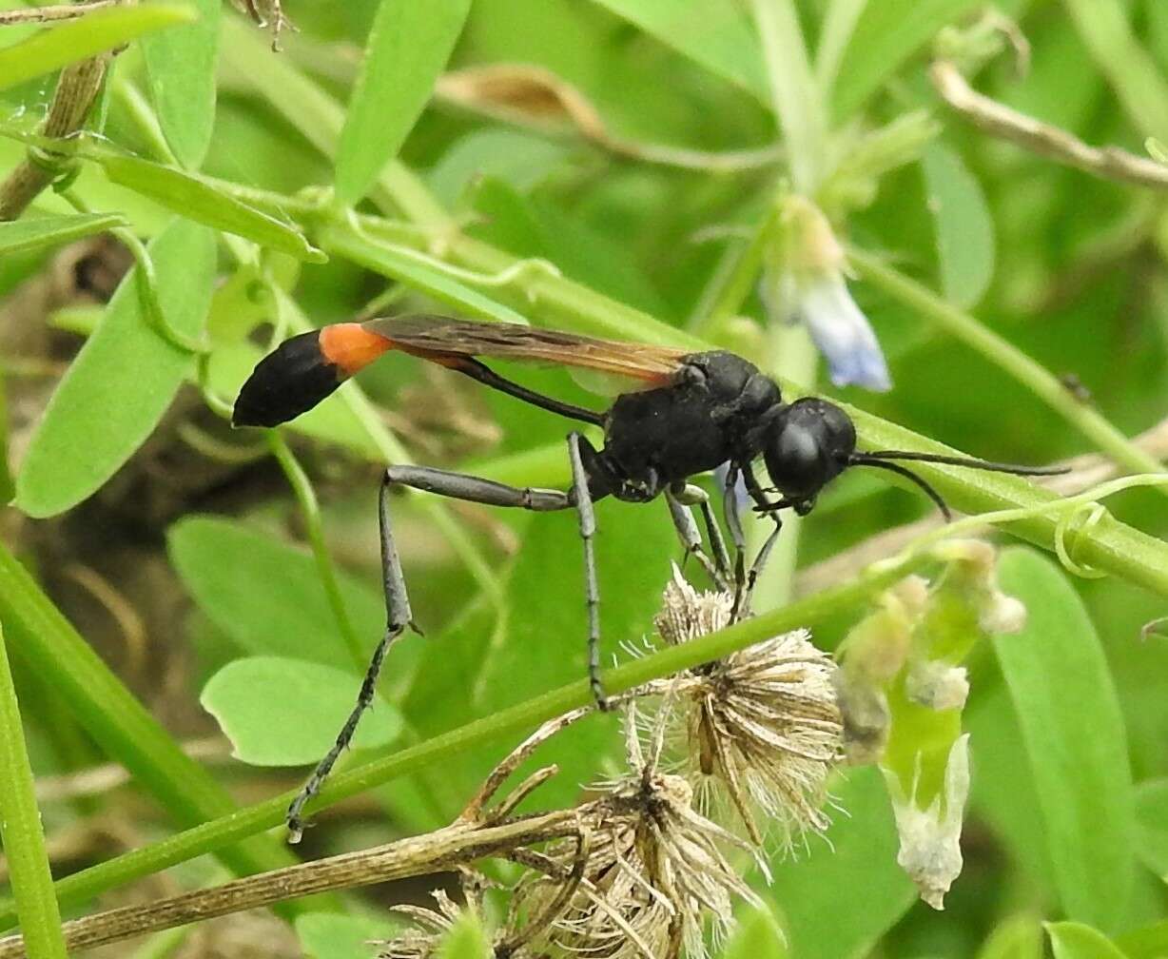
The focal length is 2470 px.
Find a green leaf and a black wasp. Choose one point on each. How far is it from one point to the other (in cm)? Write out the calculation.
Green leaf: pixel (1071, 741), depth ≈ 7.3 cm
Black wasp: pixel (630, 461), depth ≈ 8.2 cm
Offset in the image plane ≈ 1.5 cm
Depth offset = 8.2 - 7.3 = 0.9 cm
Distance = sqrt(offset in the image plane^2 + depth offset^2) = sqrt(1.5^2 + 0.9^2) = 1.7 cm
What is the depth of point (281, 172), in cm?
11.5
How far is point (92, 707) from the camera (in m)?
0.074
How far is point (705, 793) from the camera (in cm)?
6.8
